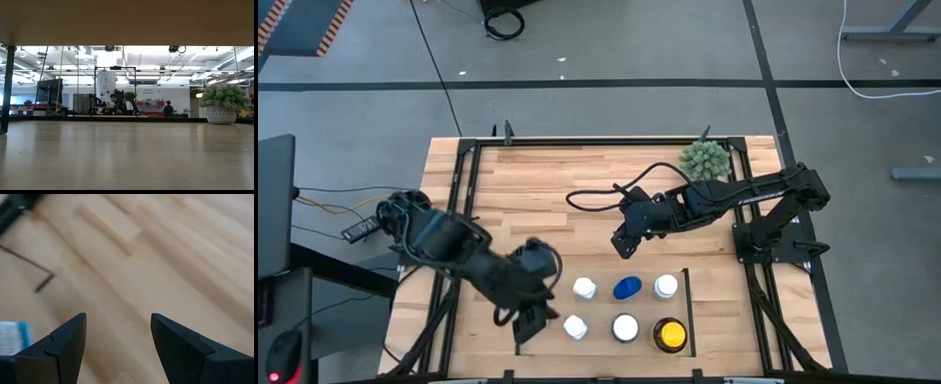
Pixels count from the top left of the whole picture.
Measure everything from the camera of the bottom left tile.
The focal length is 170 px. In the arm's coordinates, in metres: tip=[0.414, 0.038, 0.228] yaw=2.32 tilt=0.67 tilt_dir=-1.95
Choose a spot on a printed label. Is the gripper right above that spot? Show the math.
Printed label: pixel (10, 336)
Spot straight below the gripper: (150, 328)
Gap right in the image ≈ -0.142 m
Gap up in the image ≈ -0.014 m
Image right, in the arm's axes = (cos(yaw), sin(yaw)) = (cos(2.32), sin(2.32)) = (-0.681, 0.732)
Image up, in the arm's axes = (-sin(yaw), cos(yaw)) = (-0.732, -0.681)
Move = gap right · image right + gap up · image up = -0.142 · (-0.681, 0.732) + (-0.014) · (-0.732, -0.681) = (0.107, -0.094) m
Target = tip + move = (0.414, 0.038) + (0.107, -0.094) = (0.521, -0.056) m
Length of the move = √(0.107² + (-0.094)²) = 0.142 m
Lined up (within 0.02 m)? 0.142 ≥ 0.02, so no
